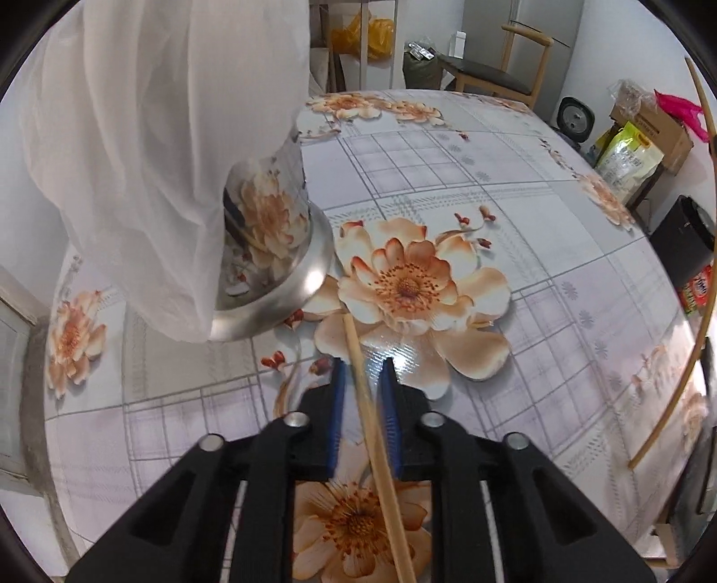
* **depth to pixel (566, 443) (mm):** 105
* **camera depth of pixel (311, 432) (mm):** 74
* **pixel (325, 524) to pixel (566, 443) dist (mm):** 132
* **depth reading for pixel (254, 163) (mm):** 81
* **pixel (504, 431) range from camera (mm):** 113
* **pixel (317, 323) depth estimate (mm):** 143
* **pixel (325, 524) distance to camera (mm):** 93
